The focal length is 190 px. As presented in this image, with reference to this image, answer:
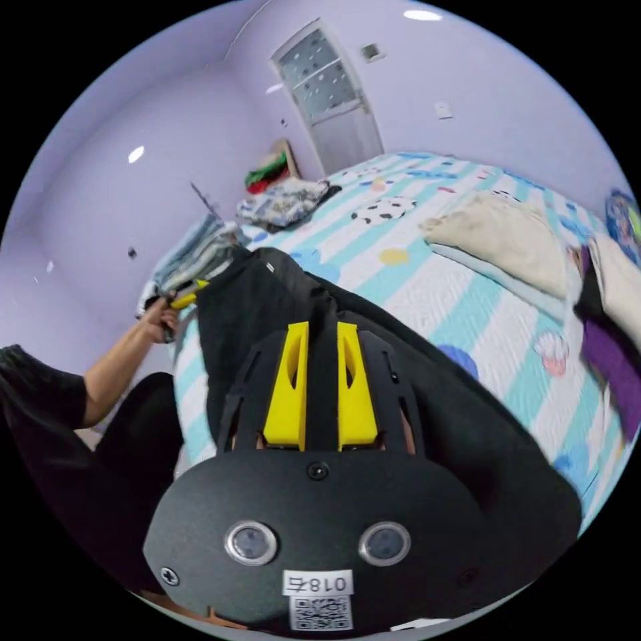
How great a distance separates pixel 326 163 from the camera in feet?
4.993

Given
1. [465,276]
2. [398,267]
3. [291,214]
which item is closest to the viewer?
[465,276]

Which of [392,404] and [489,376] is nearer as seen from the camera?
[392,404]

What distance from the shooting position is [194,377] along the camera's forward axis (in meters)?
0.328

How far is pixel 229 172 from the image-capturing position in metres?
1.665

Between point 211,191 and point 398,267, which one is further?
point 211,191

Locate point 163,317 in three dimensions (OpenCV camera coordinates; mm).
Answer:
(-414, -27, 389)

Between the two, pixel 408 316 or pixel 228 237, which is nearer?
pixel 408 316

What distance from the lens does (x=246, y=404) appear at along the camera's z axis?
6.9cm

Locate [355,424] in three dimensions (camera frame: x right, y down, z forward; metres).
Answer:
(0.012, 0.036, 0.064)

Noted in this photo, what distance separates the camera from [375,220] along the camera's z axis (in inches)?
17.62

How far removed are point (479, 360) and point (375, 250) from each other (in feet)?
0.955

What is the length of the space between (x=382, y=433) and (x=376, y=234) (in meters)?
0.449

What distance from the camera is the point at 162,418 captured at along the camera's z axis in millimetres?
295

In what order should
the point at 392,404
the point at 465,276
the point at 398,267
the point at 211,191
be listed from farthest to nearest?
1. the point at 211,191
2. the point at 398,267
3. the point at 465,276
4. the point at 392,404

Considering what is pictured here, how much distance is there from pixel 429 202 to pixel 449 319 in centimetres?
40.9

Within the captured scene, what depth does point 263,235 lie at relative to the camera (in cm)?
61.9

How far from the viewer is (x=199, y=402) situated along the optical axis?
0.288 m

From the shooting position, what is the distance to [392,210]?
44.8cm

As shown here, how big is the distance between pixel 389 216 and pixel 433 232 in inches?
7.12

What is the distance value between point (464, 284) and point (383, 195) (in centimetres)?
45.4

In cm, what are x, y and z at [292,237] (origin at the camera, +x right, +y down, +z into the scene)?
(-9.5, -27.7, 53.8)

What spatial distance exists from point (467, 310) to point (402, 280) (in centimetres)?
12.0
